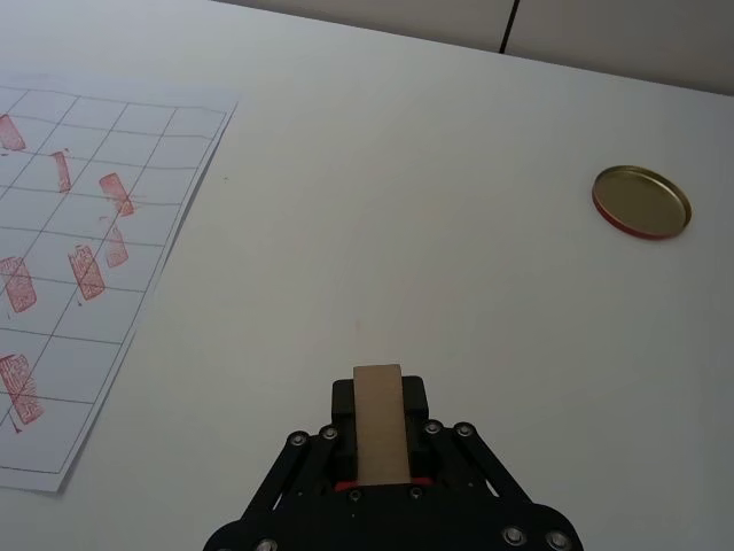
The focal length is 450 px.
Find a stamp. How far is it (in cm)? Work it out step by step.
Location: (379, 441)
Edges: (356, 425), (405, 424)
Size in pixels = √((405 − 356)² + (425 − 424)²) = 49 px
Actual size ≈ 1.7 cm
Depth = focal length × actual size / size in pixels = 450 × 1.7 / 49 = 15.6 cm
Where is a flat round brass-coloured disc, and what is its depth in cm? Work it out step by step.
Location: (643, 203)
Edges: (596, 180), (687, 226)
Size in pixels = √((687 − 596)² + (226 − 180)²) = 102 px
Actual size ≈ 6.5 cm
Depth = focal length × actual size / size in pixels = 450 × 6.5 / 102 = 28.7 cm
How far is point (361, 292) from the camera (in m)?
0.27
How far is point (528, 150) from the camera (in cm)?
33.6
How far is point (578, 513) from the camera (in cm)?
20.9
